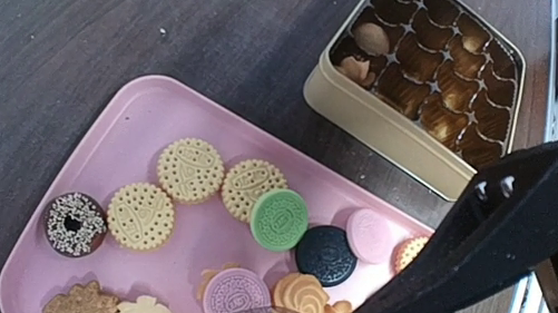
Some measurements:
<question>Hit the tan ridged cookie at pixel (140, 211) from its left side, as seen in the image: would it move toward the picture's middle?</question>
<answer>yes</answer>
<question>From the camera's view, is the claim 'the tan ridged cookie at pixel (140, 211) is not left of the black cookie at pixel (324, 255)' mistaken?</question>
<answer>yes</answer>
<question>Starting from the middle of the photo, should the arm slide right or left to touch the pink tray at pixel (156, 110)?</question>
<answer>left</answer>
